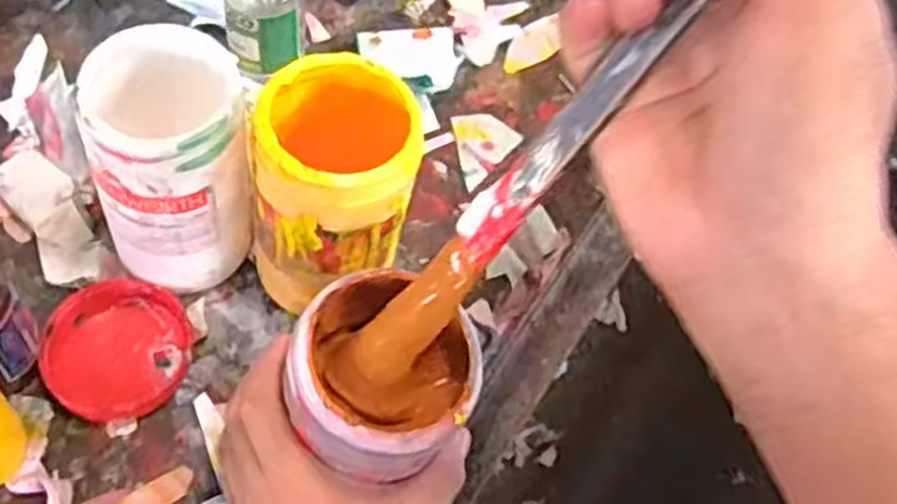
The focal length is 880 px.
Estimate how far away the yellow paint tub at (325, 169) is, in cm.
54.4
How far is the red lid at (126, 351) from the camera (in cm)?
58.0
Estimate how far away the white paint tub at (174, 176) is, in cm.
54.7
